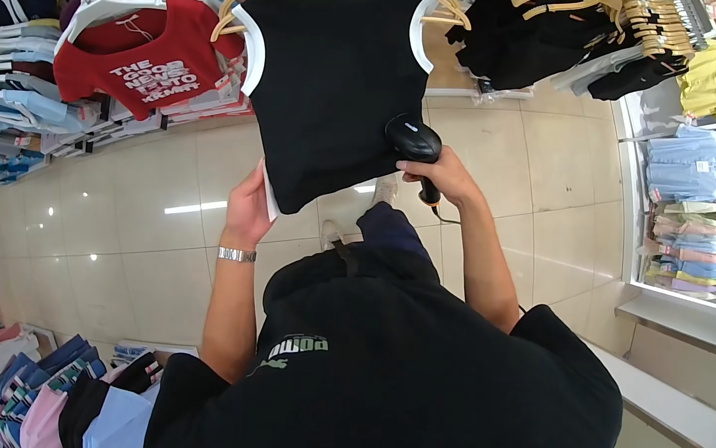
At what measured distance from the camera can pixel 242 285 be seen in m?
0.429

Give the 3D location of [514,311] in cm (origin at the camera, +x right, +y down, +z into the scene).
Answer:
(25.2, 14.3, 42.8)

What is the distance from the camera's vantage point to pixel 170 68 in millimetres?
540

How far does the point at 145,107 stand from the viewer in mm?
654

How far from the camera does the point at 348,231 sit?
4.426ft

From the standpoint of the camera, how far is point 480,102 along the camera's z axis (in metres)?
1.327

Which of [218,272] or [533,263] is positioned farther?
[533,263]

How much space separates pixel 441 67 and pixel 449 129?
0.310m

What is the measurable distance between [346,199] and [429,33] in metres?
0.891

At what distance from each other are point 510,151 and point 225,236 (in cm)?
144.4

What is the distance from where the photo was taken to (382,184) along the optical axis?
1319 mm

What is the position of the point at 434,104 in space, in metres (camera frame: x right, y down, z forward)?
(0.369, -0.572, 1.348)

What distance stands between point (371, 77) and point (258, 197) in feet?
0.857

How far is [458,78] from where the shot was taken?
1272 mm

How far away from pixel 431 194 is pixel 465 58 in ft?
1.547

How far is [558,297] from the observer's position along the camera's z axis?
1435 mm

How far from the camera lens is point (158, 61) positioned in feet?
1.613

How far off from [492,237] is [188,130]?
141.0 cm

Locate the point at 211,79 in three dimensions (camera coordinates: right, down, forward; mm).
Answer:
(-377, -369, 650)

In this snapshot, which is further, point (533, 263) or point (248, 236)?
point (533, 263)
